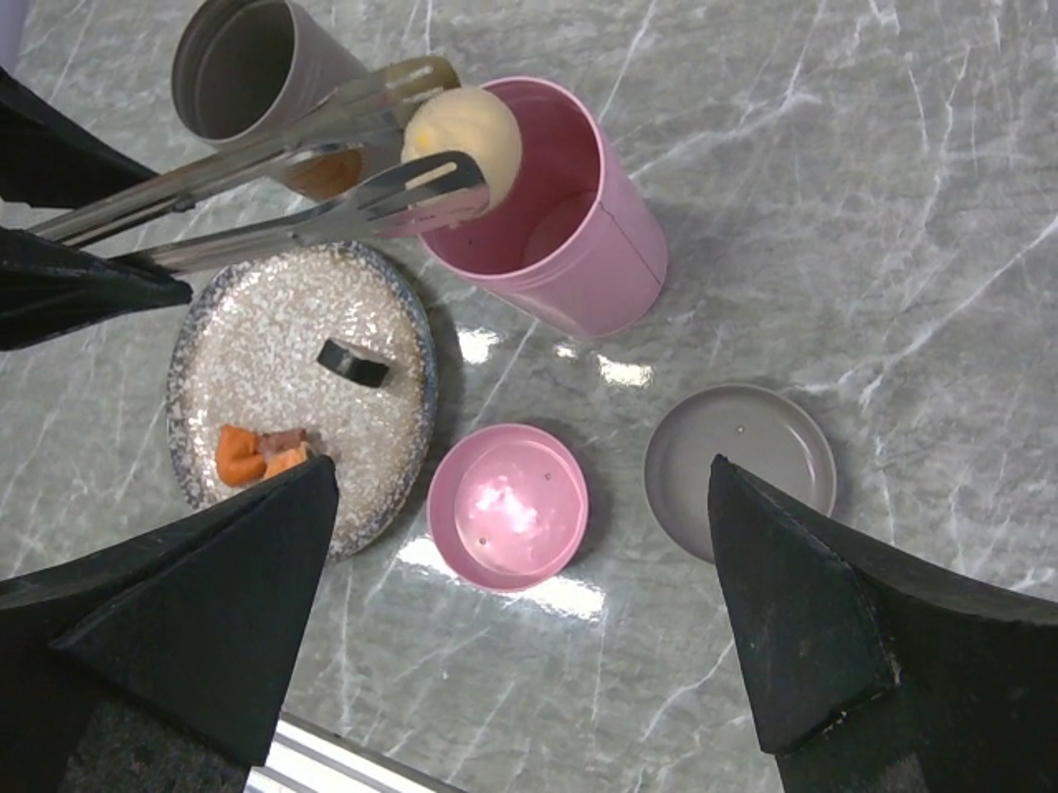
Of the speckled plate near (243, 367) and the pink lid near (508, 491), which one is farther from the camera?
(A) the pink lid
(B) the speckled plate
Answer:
B
